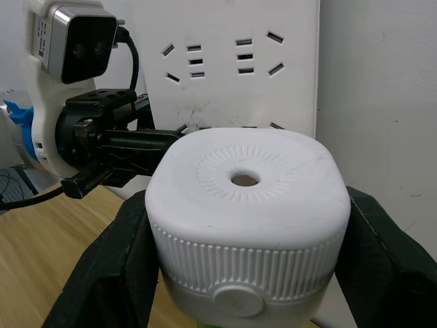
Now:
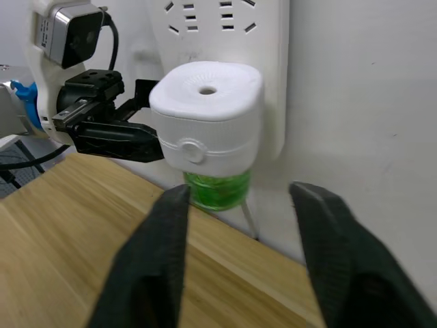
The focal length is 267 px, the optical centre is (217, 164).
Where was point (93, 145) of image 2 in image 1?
moved
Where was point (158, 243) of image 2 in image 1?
on the gripper
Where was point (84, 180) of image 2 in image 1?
[75, 207]
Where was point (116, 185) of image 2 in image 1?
[108, 215]
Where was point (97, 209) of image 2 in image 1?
[87, 241]
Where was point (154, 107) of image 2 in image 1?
moved
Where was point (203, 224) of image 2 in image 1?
hidden
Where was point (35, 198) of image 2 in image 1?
[21, 224]
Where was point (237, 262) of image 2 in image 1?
hidden
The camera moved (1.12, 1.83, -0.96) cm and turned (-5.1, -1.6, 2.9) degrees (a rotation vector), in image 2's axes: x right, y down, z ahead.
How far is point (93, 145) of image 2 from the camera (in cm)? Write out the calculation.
Same point in image 1: it moved, so can't triangulate
Estimated depth ~ 18.8 cm
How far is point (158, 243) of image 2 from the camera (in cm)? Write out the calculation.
Same point in image 1: it moves with the camera, so can't triangulate
Estimated depth ~ 6.6 cm
